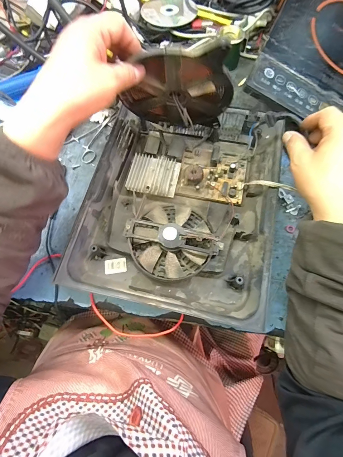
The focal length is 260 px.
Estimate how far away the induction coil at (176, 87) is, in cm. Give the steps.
Opposite edges: (119, 95), (233, 95)
Physical size ≈ 16.1 cm
Size in the image = 233 - 119 = 114 px
Depth = focal length · physical size / size in the image = 260 · 16.1 / 114 = 36.7 cm
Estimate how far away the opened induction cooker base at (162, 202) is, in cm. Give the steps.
Opposite edges: (91, 179), (295, 232)
Physical size ≈ 32.8 cm
Size in the image = √((295 - 91)² + (232 - 179)²) = 211 px
Depth = focal length · physical size / size in the image = 260 · 32.8 / 211 = 40.4 cm
